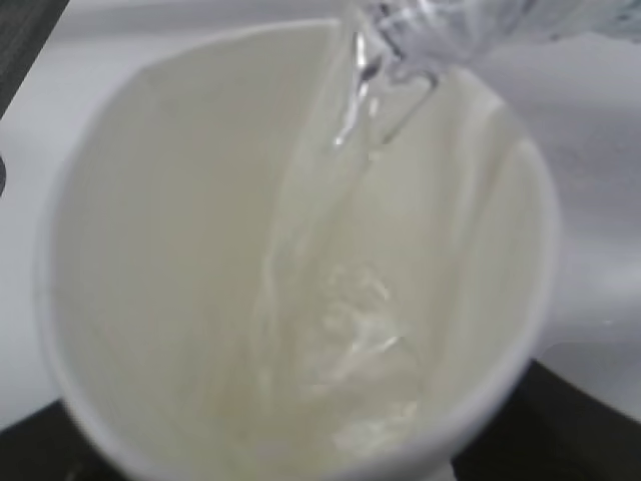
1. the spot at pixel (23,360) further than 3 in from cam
yes
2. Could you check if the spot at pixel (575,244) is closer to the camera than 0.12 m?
no
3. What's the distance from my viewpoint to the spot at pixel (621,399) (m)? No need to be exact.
0.17
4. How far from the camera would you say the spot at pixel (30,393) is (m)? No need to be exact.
0.19
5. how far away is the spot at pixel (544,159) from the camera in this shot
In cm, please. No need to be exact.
25
